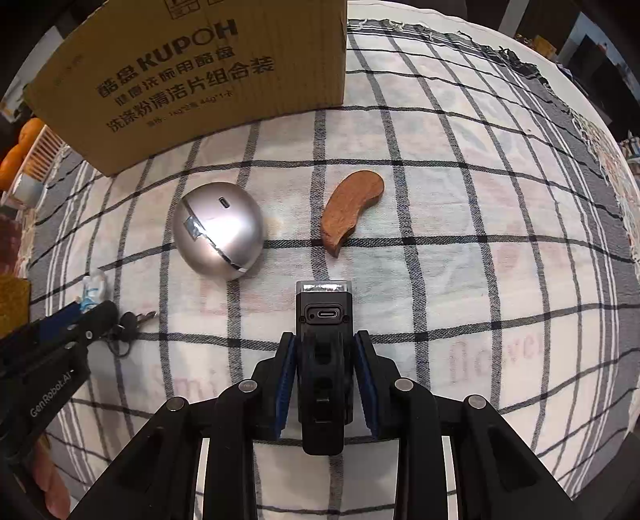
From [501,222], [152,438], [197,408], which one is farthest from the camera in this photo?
[501,222]

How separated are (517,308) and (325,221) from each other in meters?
0.138

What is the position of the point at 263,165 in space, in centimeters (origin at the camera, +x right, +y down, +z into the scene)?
(-4.1, -7.5, 15.2)

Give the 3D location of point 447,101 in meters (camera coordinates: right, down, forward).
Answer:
(0.114, -0.161, 0.165)

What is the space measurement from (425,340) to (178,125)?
227 mm

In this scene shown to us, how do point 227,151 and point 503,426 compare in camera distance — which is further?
point 227,151

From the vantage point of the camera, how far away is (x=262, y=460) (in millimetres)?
114

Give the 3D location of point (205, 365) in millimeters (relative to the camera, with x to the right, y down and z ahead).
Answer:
(-70, 53, 127)

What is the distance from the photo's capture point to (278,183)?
0.149 metres

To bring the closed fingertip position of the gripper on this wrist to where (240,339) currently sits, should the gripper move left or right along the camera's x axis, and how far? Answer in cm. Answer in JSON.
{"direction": "left", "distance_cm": 4.8}

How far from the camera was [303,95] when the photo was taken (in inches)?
5.63

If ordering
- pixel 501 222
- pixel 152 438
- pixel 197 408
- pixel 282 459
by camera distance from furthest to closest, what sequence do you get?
1. pixel 501 222
2. pixel 282 459
3. pixel 197 408
4. pixel 152 438

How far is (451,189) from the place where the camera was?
0.144m

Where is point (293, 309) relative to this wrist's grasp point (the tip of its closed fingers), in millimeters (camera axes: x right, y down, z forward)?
(-17, -18, 3)

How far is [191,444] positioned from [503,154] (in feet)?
0.885

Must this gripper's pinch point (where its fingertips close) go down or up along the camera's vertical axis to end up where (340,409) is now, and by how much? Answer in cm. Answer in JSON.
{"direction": "down", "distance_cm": 2.1}

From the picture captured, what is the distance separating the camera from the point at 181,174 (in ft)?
0.511

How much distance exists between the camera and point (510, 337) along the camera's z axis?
0.401ft

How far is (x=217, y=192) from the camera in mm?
119

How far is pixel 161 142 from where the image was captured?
0.149 meters

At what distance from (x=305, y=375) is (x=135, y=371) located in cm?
12.9

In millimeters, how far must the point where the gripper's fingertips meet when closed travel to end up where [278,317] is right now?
29

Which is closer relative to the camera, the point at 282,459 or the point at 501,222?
the point at 282,459

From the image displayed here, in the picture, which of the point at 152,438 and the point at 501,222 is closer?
the point at 152,438

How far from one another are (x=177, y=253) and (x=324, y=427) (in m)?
0.136

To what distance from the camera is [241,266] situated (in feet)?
0.391

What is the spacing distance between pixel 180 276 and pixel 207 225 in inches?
1.93
